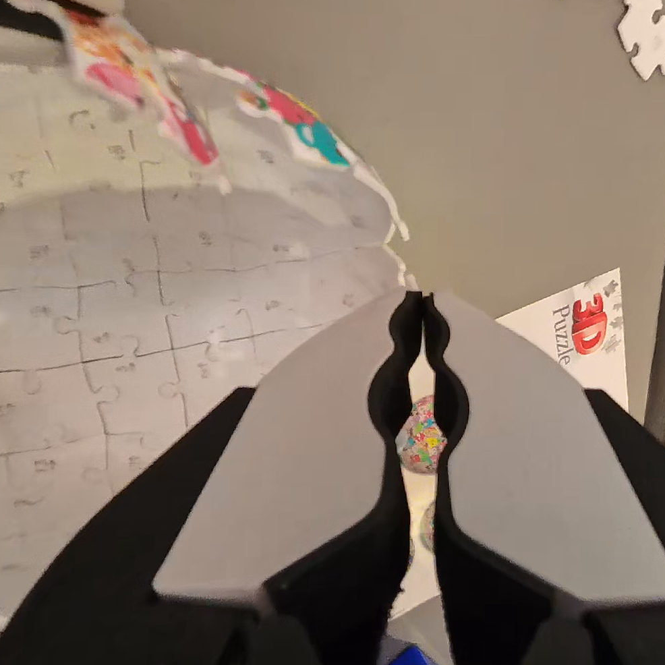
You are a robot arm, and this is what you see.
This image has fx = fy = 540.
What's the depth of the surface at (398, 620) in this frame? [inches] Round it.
12 inches
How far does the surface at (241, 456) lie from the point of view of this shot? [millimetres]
84 millimetres
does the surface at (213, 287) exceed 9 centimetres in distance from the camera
yep
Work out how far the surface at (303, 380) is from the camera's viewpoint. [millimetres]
97 millimetres
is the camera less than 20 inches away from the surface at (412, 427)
yep
